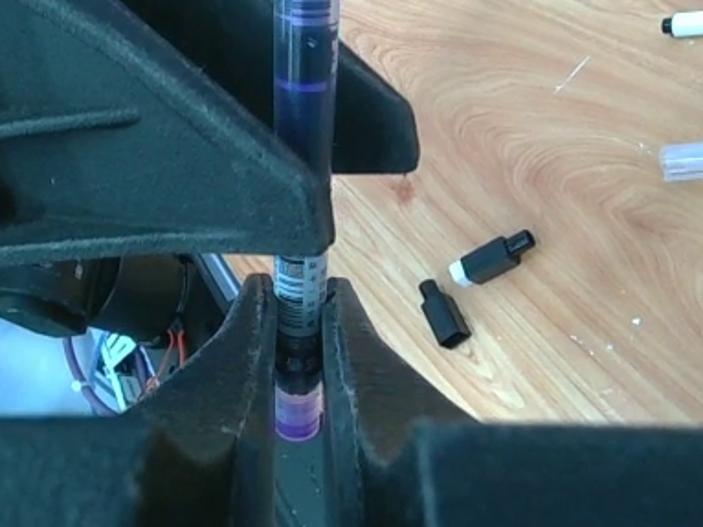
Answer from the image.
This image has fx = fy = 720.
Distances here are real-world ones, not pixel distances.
- distance from the spot at (x=46, y=112) to the spot at (x=74, y=522): 9.9 cm
- measured distance the spot at (x=608, y=190) to the spot at (x=373, y=245): 12.9 cm
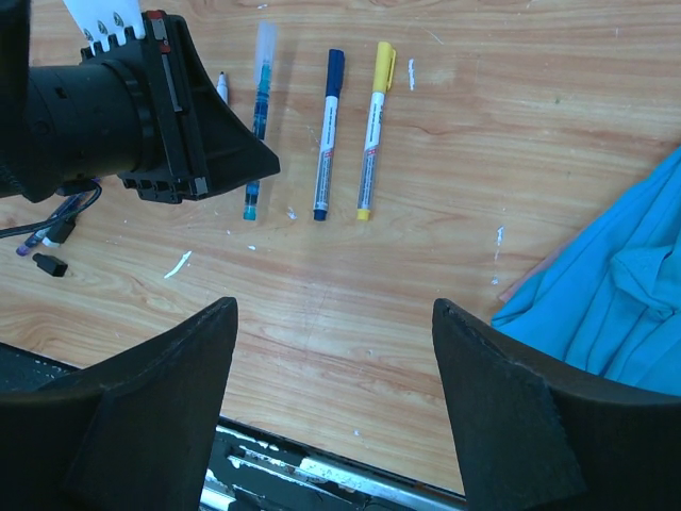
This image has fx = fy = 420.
- distance from the spot at (x=394, y=496) to the spot at (x=385, y=274): 15.7 cm
- measured distance the spot at (x=408, y=76) to the spot at (x=541, y=61): 9.6 cm
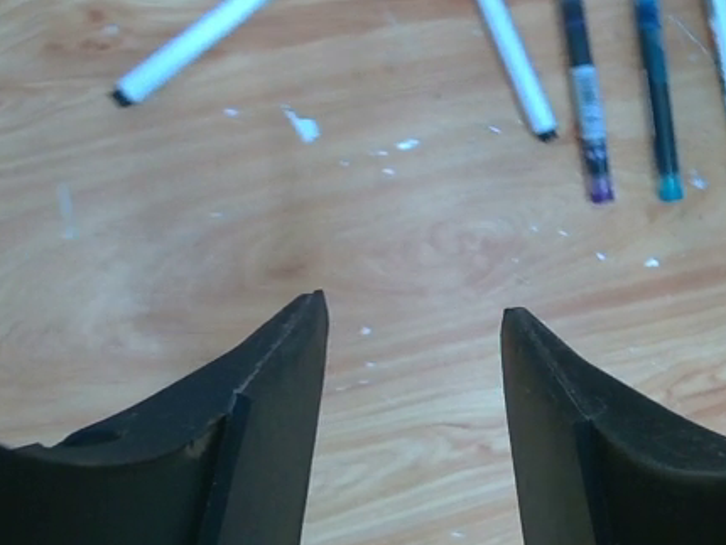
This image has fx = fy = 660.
- distance from the spot at (x=304, y=291) to the spot at (x=718, y=16): 21.3 cm
- measured distance the spot at (x=238, y=385) to the spot at (x=456, y=351): 19.6 cm
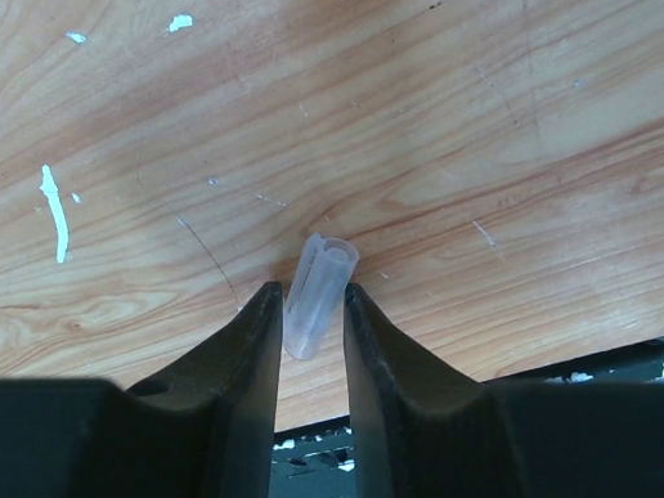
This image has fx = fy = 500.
- distance from the spot at (x=555, y=128) to the spot at (x=435, y=219): 3.6 cm
- measured distance the spot at (x=381, y=371) to the spot at (x=425, y=333): 7.7 cm
